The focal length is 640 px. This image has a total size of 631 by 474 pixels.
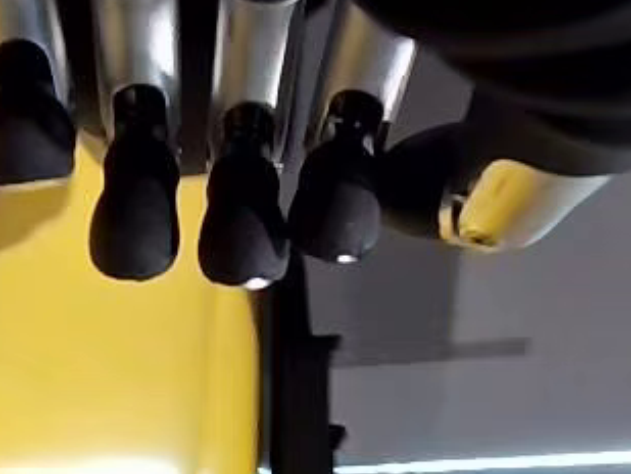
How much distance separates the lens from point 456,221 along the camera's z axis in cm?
10.6

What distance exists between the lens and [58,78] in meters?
0.102

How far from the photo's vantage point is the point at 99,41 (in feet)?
0.333

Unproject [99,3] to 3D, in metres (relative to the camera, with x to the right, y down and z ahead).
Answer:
(-0.032, -0.034, 0.095)

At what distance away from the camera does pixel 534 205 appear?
98 mm

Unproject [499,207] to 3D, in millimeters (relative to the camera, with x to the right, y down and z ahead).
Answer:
(26, -4, 101)

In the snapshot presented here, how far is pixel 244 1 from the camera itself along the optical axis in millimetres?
96

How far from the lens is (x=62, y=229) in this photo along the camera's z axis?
0.488ft

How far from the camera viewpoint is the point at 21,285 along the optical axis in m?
0.126

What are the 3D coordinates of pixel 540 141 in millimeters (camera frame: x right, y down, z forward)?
(28, -11, 90)

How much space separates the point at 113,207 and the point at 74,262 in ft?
0.215

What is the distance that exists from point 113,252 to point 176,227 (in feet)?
0.040

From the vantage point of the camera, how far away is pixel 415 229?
4.38 inches

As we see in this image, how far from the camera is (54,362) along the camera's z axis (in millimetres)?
136

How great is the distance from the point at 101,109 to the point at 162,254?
0.101ft

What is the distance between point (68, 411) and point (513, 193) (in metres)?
0.106
